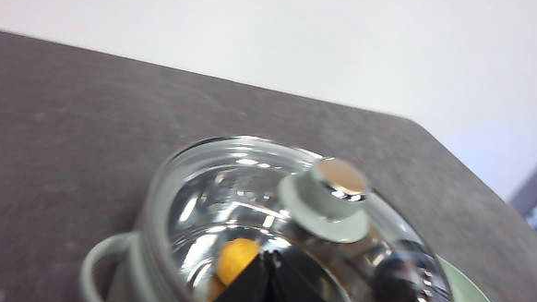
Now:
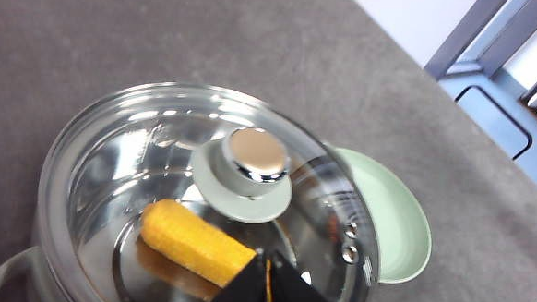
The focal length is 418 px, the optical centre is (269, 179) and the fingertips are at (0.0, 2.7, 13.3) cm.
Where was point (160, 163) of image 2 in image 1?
[244, 217]
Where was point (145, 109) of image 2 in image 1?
[242, 157]
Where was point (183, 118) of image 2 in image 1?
[270, 173]
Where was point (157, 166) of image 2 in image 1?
[241, 219]
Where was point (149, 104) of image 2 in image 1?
[246, 155]
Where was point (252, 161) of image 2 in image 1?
[337, 182]
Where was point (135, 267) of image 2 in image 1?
[203, 301]
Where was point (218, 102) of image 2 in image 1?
[303, 164]
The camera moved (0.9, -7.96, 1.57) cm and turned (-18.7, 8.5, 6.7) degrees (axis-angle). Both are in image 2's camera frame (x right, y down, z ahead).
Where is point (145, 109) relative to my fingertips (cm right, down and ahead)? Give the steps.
Same point in image 1: (242, 157)
Lens distortion: small
With the camera's turn undone = (242, 157) rotated by (18.7, -8.5, -6.7) degrees = (163, 18)
Disparity in y = 18 − 109 = -91 px
Pixels from centre = 18 − 179 = -161 px
Depth = (focal length × move down − pixels from centre × move ahead) ÷ disparity = (418 × (-7.96) − (-161) × 1.57) ÷ (-91) = (-3327.28 − (-252.77)) ÷ (-91) = -3074.51 ÷ (-91) = 33.8 cm
Right of the camera = (x − centre x) × depth ÷ focal length = (145 − 269) × 33.8 ÷ 418 = -10.0 cm
Down from the camera = (y − centre y) × depth ÷ focal length = (109 − 179) × 33.8 ÷ 418 = -5.7 cm
Offset = (right, down, depth) − fingertips = (-10.0, -5.7, 33.8) − (0.0, 2.7, 13.3) = (-10.0, -8.4, 20.5) cm
Would closing now pinch that exact spot? no
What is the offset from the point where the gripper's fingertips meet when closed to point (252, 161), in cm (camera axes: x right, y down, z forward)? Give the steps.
Same point in image 1: (337, 182)
Lens distortion: small
With the camera's turn undone = (337, 182) rotated by (18.7, -8.5, -6.7) degrees = (268, 37)
Disparity in y = 37 − 161 = -124 px
Pixels from centre = 37 − 179 = -142 px
Depth = (focal length × move down − pixels from centre × move ahead) ÷ disparity = (418 × (-7.96) − (-142) × 1.57) ÷ (-124) = (-3327.28 − (-222.94)) ÷ (-124) = -3104.34 ÷ (-124) = 25.0 cm
Right of the camera = (x − centre x) × depth ÷ focal length = (252 − 269) × 25.0 ÷ 418 = -1.0 cm
Down from the camera = (y − centre y) × depth ÷ focal length = (161 − 179) × 25.0 ÷ 418 = -1.1 cm
Offset = (right, down, depth) − fingertips = (-1.0, -1.1, 25.0) − (0.0, 2.7, 13.3) = (-1.0, -3.8, 11.7) cm
Would closing now pinch that exact spot? no
